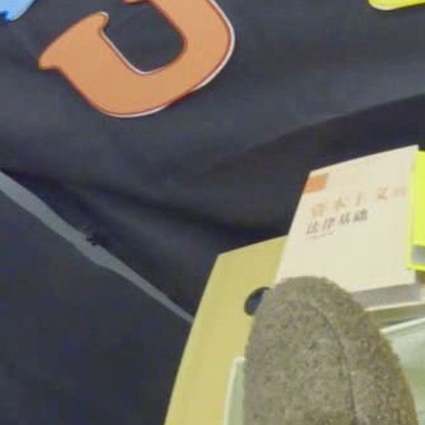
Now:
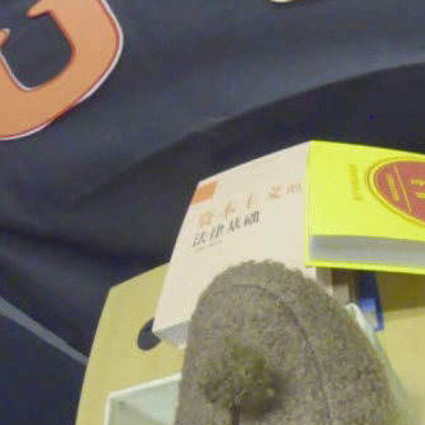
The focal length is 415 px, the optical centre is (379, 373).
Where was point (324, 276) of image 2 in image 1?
[420, 277]
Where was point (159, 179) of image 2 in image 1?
[273, 164]
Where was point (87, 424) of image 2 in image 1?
[187, 379]
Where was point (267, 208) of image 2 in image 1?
[375, 208]
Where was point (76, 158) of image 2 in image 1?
[189, 139]
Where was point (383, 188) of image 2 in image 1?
out of view
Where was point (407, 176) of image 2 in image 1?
out of view
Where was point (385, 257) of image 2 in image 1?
out of view
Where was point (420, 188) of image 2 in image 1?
out of view
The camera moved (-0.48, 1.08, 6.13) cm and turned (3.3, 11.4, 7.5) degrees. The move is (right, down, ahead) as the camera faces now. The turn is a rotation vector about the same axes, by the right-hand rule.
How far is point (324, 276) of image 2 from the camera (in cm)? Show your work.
Match in image 1: (420, 277)
Lens distortion: too large to triangulate
Depth: about 33.4 cm
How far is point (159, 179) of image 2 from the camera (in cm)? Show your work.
Match in image 1: (273, 164)
Lens distortion: too large to triangulate
Depth: about 50.0 cm
